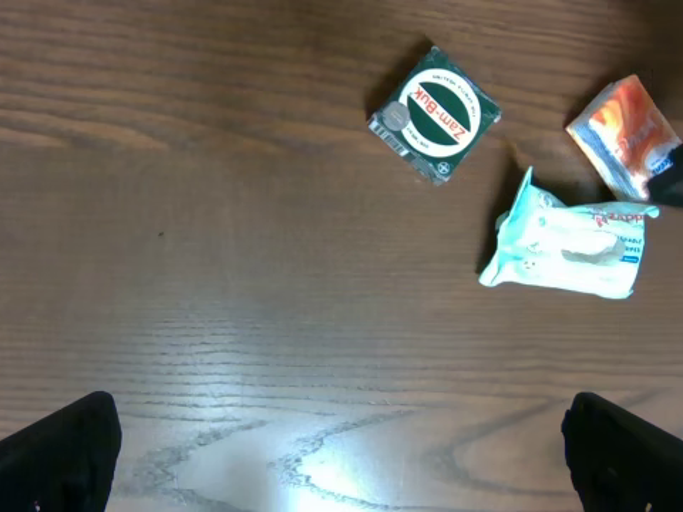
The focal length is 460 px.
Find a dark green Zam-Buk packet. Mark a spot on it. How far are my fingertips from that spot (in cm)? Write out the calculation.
Where the fingertips would meet: at (333, 420), depth ≈ 9.5 cm
Dark green Zam-Buk packet: at (437, 114), depth ≈ 29.7 cm
Forward = object depth - fingertip depth = 29.7 - 9.5 = 20.2 cm
Right of the fingertips ≈ 6.5 cm
Down from the fingertips ≈ -12.5 cm
Total distance = sqrt(forward^2 + right^2 + down^2) = sqrt(20.2^2 + 6.5^2 + (-12.5)^2) = 24.6 cm
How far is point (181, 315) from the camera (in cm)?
30.3
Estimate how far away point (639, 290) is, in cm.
35.5
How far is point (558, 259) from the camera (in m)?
0.308
